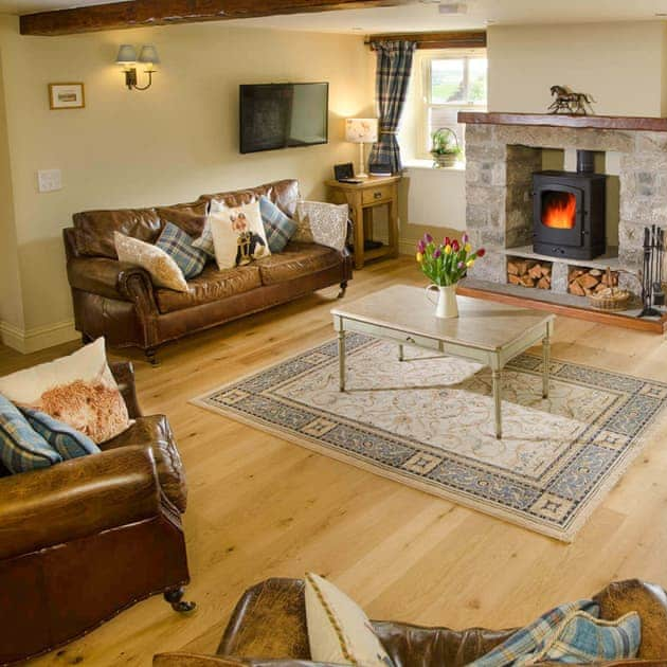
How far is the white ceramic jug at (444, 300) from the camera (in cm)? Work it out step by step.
Endpoints: (442, 286), (442, 318)
Real size ≈ 17.6 cm
Apparent size = 318 − 286 = 32 px
Focal length ≈ 850 px
Distance = focal length × real size ÷ apparent size = 850 × 17.6 ÷ 32 = 467.5 cm
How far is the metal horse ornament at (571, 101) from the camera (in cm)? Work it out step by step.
Endpoints: (551, 99), (594, 102)
Real size ≈ 31.4 cm
Apparent size = √((594 − 551)² + (102 − 99)²) = 43 px
Distance = focal length × real size ÷ apparent size = 850 × 31.4 ÷ 43 = 620.7 cm
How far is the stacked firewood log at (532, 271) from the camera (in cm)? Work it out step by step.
Endpoints: (506, 270), (551, 276)
Real size ≈ 36.4 cm
Apparent size = √((551 − 506)² + (276 − 270)²) = 45 px
Distance = focal length × real size ÷ apparent size = 850 × 36.4 ÷ 45 = 687.6 cm
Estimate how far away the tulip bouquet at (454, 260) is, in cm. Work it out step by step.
Endpoints: (415, 254), (485, 254)
Real size ≈ 36.7 cm
Apparent size = 485 − 415 = 70 px
Distance = focal length × real size ÷ apparent size = 850 × 36.7 ÷ 70 = 445.6 cm
